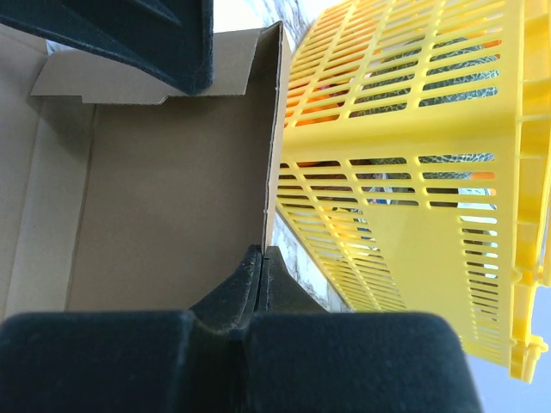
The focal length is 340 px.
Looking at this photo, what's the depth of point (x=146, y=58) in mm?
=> 113 mm.
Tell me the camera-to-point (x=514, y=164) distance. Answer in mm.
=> 174 mm.
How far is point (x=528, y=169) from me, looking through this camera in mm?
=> 175 mm.
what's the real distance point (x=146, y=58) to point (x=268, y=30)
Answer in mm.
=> 56 mm.
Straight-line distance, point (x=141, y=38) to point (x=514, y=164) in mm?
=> 183 mm.
